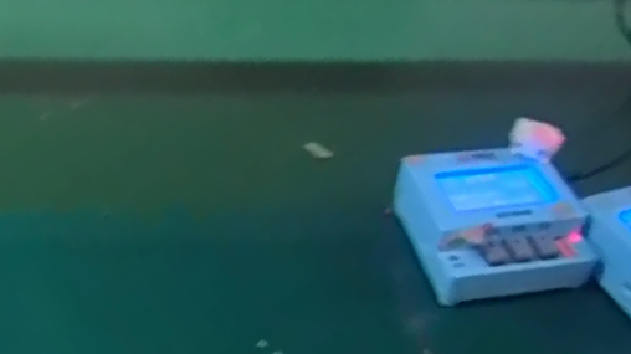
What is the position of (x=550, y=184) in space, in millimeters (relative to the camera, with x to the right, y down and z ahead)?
(154, 5, 518)

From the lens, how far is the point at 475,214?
491 mm

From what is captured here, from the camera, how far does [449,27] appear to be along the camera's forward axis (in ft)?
3.811

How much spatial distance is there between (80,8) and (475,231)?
3.134 ft

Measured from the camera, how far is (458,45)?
45.49 inches

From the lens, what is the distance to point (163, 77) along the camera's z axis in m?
0.685

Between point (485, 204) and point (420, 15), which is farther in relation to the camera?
point (420, 15)

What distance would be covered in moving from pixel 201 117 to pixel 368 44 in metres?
0.720

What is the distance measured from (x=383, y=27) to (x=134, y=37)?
0.405m

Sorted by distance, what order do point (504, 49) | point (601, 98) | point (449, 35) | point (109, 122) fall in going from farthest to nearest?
1. point (449, 35)
2. point (504, 49)
3. point (601, 98)
4. point (109, 122)

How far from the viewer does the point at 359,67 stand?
73.1 cm

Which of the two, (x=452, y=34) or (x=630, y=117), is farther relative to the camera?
(x=452, y=34)

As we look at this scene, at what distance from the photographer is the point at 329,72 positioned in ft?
2.378

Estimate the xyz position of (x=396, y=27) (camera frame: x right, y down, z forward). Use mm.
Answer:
(132, -241, 1281)

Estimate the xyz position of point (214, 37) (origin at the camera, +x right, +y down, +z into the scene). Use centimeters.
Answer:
(-19.4, -26.7, 152.8)

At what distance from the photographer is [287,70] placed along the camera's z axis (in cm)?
71.7

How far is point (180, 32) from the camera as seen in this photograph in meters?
1.453

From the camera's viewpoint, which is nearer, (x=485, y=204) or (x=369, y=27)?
(x=485, y=204)

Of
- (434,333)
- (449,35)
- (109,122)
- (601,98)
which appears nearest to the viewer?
(434,333)

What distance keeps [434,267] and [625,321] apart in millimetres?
123

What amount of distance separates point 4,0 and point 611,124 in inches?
35.88

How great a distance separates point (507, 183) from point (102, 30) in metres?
0.932

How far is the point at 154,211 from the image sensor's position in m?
0.656
